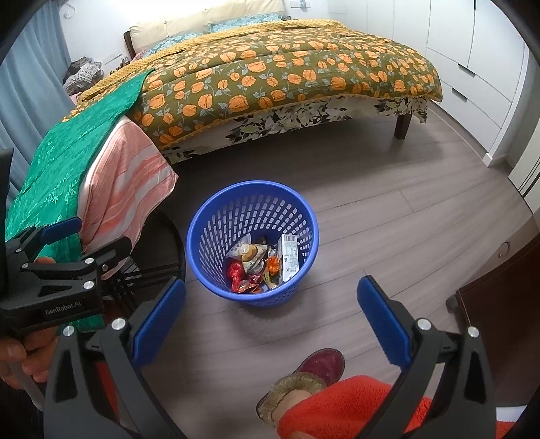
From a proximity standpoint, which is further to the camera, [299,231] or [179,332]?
[179,332]

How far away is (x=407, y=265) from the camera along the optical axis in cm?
55.0

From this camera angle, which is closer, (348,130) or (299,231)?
(299,231)

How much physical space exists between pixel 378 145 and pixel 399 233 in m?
0.480

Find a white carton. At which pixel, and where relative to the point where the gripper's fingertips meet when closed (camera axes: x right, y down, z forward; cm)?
(290, 258), offset (4.6, 4.7, 35.0)

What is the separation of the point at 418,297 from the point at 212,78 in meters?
0.881

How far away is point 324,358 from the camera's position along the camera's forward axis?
16.54 inches

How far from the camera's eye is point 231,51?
1.524ft

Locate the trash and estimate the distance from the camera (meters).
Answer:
[260, 266], 0.542 meters

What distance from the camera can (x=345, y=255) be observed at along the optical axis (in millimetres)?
601

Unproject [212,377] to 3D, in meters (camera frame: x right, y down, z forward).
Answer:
(-0.163, 0.442, 0.455)

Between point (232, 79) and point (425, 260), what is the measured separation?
81.1cm

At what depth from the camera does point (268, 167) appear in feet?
2.702

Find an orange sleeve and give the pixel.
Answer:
[341,405]

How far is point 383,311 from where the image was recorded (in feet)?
0.258

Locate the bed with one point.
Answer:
[287,78]

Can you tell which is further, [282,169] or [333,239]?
[282,169]

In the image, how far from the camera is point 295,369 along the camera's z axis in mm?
452

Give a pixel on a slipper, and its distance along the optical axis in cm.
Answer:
(303,378), 34.4 cm

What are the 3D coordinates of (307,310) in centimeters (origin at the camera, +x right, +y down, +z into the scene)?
(10.4, 24.3, 53.4)

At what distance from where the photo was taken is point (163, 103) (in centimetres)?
45.1

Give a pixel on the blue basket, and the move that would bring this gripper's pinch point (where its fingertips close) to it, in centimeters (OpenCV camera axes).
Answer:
(202, 243), offset (-14.7, 0.9, 30.0)

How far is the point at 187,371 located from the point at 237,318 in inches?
9.54
